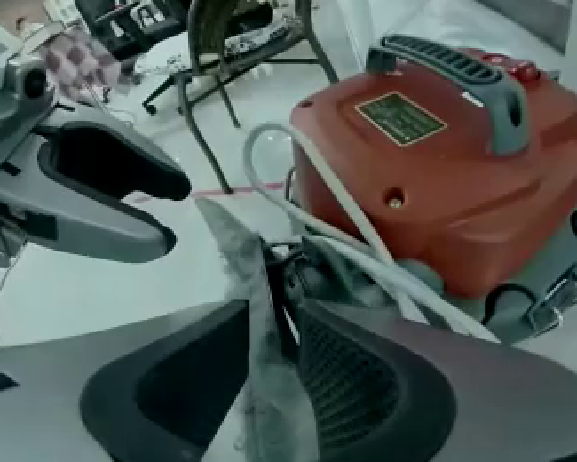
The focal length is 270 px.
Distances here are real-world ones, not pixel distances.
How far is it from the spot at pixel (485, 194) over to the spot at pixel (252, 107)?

About 111.2 centimeters.

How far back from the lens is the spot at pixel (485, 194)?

12.6 centimeters or so.

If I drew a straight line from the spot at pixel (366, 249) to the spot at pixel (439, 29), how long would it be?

Best guess: 97.4 centimeters.

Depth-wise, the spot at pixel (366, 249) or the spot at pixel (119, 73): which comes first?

It's the spot at pixel (366, 249).

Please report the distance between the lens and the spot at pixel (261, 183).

The depth is 19.6 centimeters.

